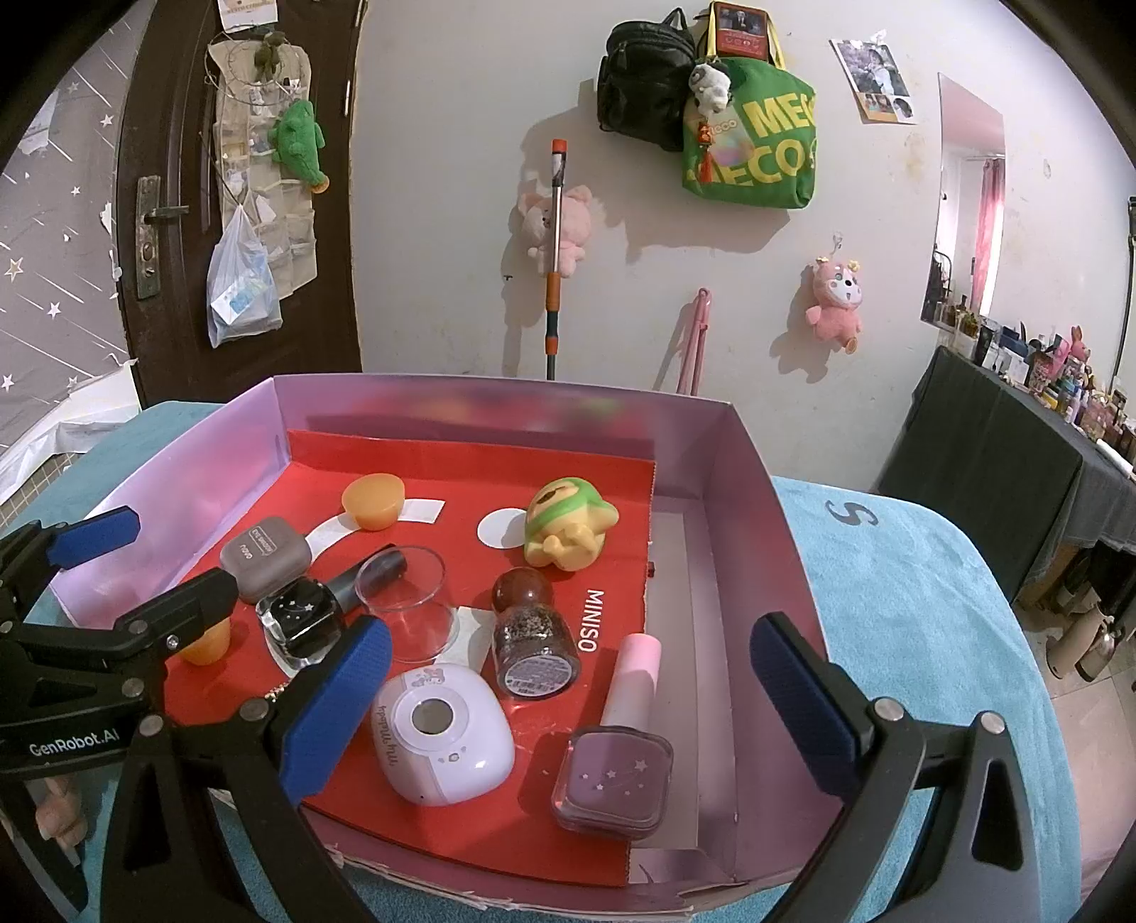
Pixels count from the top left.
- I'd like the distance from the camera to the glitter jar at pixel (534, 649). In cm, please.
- 13.9 centimeters
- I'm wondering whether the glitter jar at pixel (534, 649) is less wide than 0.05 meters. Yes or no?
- yes
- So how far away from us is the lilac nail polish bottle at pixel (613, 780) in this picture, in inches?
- 4.3 inches
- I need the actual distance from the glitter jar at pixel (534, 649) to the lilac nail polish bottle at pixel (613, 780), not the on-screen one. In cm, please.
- 5.1 centimeters
